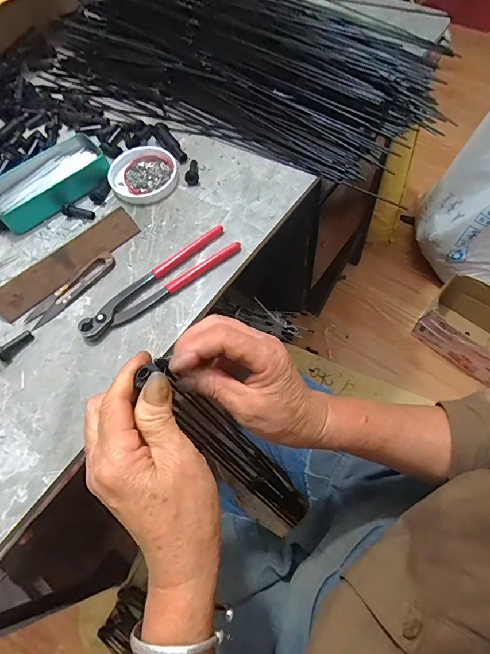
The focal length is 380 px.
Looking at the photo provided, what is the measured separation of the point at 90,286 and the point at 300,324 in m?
0.895

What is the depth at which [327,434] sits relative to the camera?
0.983 feet

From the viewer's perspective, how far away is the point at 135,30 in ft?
1.983

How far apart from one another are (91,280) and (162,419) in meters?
0.272

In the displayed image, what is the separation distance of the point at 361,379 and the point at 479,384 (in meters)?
0.369

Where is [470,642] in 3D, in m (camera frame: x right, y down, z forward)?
(0.117, 0.163, 0.192)

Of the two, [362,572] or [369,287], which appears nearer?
[362,572]

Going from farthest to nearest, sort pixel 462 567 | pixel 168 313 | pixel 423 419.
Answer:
pixel 168 313
pixel 423 419
pixel 462 567

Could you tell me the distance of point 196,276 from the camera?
1.480 feet

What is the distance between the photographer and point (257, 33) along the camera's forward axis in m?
0.532

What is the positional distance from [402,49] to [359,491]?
2.195ft

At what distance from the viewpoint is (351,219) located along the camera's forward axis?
46.00 inches

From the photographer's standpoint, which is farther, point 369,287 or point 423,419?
point 369,287

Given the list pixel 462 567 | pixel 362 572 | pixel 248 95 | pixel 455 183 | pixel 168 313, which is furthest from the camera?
pixel 455 183

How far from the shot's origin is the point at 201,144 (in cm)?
54.7

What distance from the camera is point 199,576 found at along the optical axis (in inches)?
8.78

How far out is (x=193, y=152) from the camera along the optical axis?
1.775ft

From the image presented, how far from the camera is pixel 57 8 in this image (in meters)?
0.668

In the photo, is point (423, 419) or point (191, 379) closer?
point (191, 379)

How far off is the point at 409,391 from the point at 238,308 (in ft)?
1.957

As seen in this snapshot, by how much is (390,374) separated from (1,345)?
3.404 ft

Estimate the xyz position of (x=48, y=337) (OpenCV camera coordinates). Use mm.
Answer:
(-217, 11, 435)

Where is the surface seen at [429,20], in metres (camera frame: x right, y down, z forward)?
(0.303, -0.501, 0.598)
